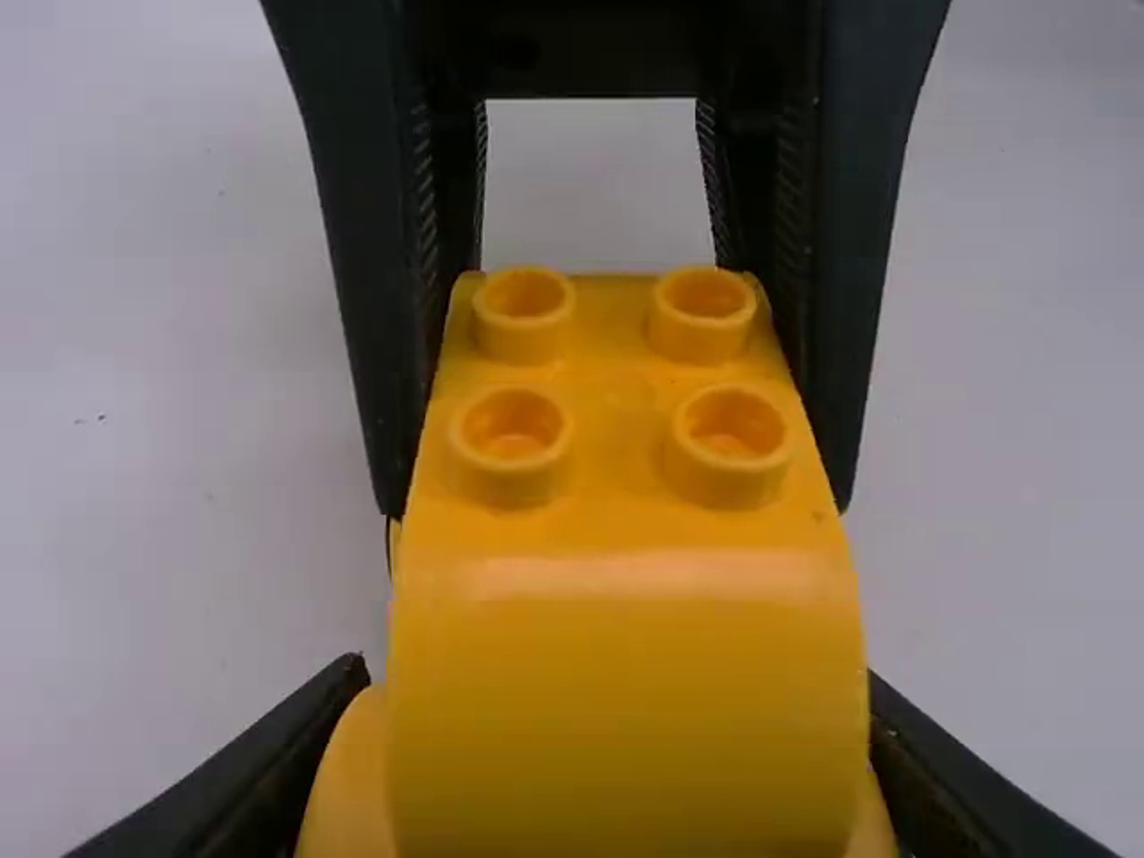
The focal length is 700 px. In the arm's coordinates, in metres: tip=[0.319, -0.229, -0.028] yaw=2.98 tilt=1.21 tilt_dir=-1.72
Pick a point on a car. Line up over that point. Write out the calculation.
Car: pixel (615, 698)
Spot straight below the gripper: (590, 689)
Error right in the picture ≈ 0.003 m
Error up in the picture ≈ -0.020 m
Picture right, in the arm's axes = (cos(yaw), sin(yaw)) = (cos(2.98), sin(2.98)) = (-0.987, 0.161)
Picture up, in the arm's axes = (-sin(yaw), cos(yaw)) = (-0.161, -0.987)
Move = error right × picture right + error up × picture up = 0.003 × (-0.987, 0.161) + (-0.020) × (-0.161, -0.987) = (0.000, 0.020) m
Goal = tip + move = (0.319, -0.229) + (0.000, 0.020) = (0.319, -0.209) m
Length of the move = √(0.000² + 0.020²) = 0.02000 m
Lined up already (within 0.02 m)? 0.02000 ≥ 0.02, so no
